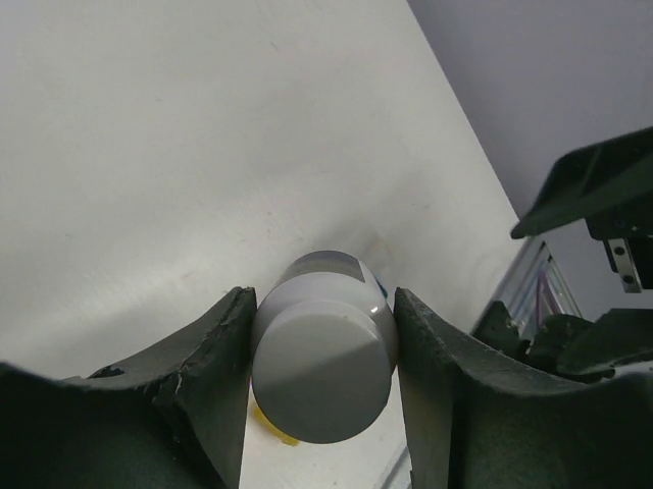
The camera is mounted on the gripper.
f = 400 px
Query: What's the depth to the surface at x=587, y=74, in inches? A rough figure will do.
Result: 21 in
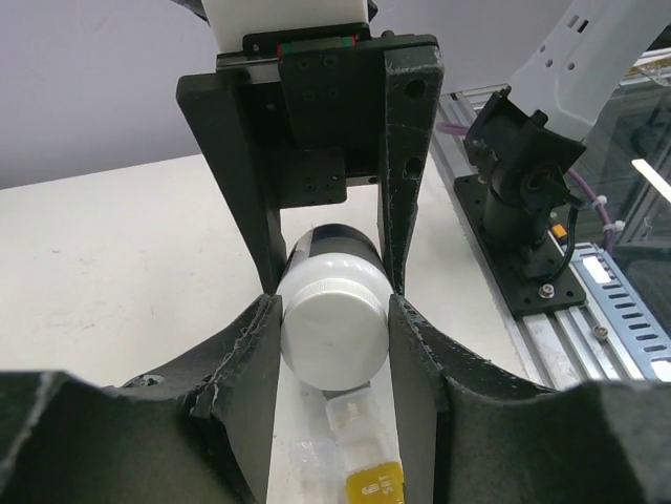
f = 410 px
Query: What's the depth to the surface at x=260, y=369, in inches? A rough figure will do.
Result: 4 in
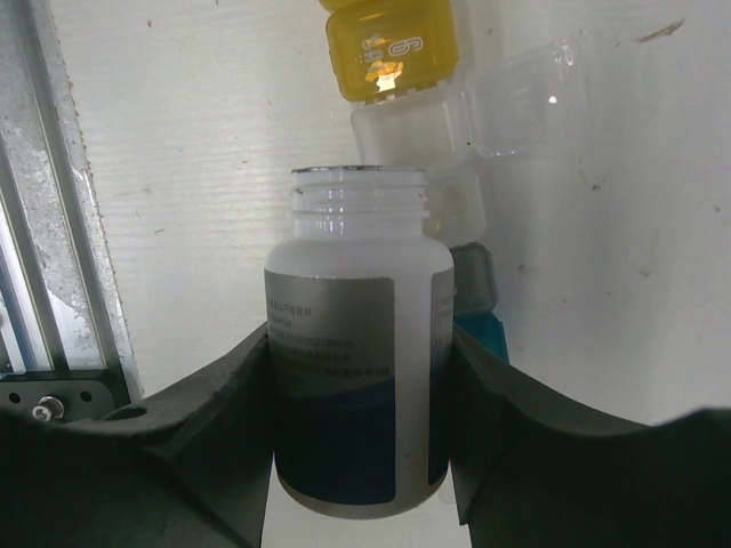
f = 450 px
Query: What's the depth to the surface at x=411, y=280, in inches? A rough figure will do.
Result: 4 in
